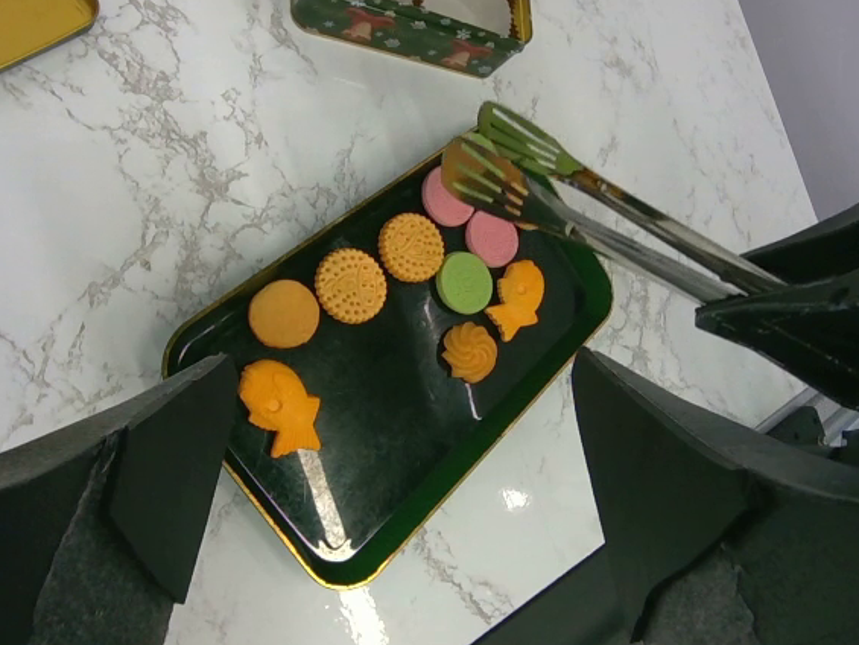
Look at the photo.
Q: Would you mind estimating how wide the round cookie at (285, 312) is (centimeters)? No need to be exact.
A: 4 cm.
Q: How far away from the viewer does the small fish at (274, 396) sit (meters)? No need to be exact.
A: 0.34 m.
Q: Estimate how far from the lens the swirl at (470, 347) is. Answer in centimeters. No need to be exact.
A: 41 cm.
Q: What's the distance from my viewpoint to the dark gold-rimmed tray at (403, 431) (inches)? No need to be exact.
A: 15 in.
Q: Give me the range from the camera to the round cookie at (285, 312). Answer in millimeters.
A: 356 mm.
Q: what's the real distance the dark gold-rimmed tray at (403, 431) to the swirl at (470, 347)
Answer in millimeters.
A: 73 mm.
